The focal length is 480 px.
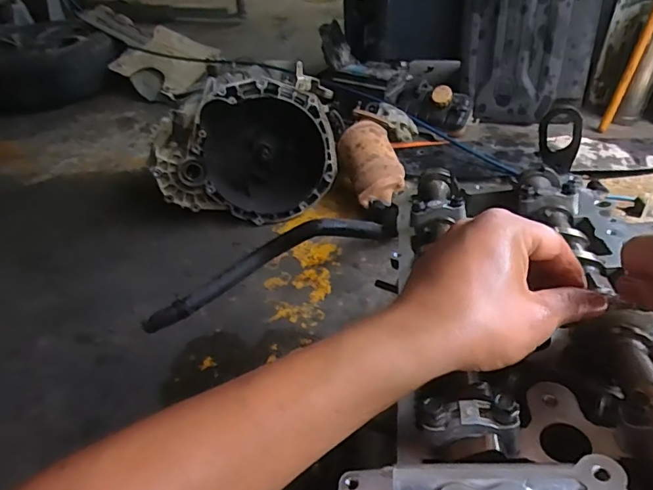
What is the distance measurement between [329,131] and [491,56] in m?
0.661

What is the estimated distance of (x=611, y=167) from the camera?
1.325 meters

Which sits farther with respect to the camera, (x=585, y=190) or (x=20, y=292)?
(x=20, y=292)

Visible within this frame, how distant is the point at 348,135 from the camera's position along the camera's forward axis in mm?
1238

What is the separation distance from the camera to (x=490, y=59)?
57.46 inches

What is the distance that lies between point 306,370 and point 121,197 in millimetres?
1283

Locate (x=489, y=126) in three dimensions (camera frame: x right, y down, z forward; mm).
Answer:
(537, -390, 1565)

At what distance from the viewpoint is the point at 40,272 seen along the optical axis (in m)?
1.182

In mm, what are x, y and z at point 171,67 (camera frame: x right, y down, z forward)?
(-602, -689, 1844)

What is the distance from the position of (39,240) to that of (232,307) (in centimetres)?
59.7

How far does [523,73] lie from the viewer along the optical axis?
146.3cm

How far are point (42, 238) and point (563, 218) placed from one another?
1.267 metres

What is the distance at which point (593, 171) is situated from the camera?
132.0cm

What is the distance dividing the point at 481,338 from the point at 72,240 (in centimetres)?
128.8

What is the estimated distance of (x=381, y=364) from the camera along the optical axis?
232 mm

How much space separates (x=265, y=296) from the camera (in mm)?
1039

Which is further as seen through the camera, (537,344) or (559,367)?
(559,367)

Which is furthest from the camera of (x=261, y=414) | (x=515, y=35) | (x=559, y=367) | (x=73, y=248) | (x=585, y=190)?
(x=515, y=35)

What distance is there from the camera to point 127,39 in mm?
1906

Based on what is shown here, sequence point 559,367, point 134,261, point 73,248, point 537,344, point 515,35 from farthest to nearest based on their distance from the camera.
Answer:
point 515,35 > point 73,248 > point 134,261 > point 559,367 > point 537,344

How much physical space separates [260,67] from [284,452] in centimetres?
165.1

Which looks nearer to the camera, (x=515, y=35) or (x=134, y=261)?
(x=134, y=261)

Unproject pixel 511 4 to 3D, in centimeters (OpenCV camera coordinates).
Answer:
(52.7, -68.5, 135.6)
